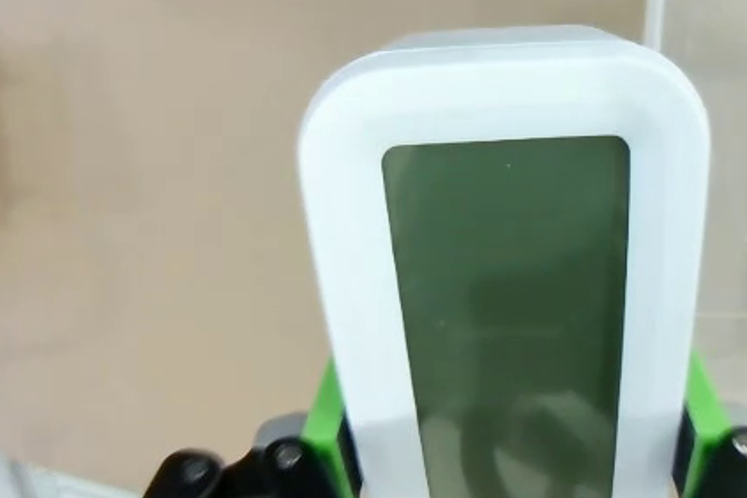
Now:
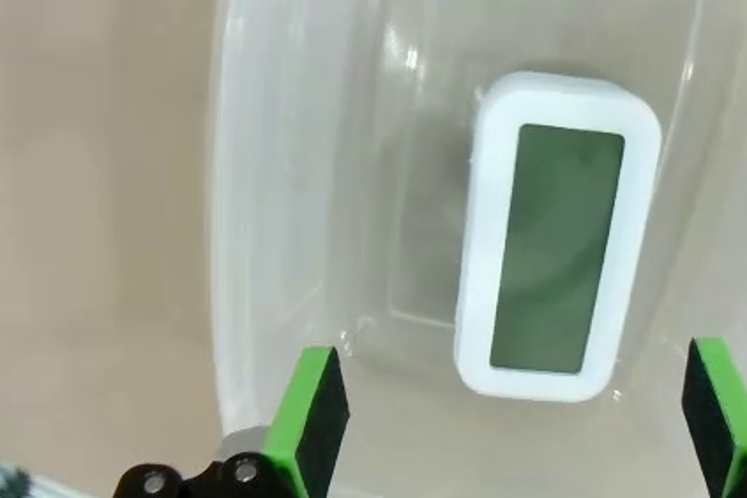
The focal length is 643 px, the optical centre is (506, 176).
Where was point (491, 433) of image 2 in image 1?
[739, 399]
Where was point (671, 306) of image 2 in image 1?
out of view
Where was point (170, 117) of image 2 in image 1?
hidden
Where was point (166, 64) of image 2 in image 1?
hidden
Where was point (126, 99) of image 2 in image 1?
hidden
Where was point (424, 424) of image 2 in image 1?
hidden
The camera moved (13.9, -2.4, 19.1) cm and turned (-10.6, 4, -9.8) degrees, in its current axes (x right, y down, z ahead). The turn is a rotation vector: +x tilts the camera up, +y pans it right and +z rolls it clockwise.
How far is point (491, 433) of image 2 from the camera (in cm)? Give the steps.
Match in image 1: (739, 399)
Lens distortion: too large to triangulate
Estimated depth ≈ 33.8 cm
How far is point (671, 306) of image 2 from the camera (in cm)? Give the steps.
Match in image 1: out of view, so can't triangulate
Estimated depth ≈ 31.2 cm
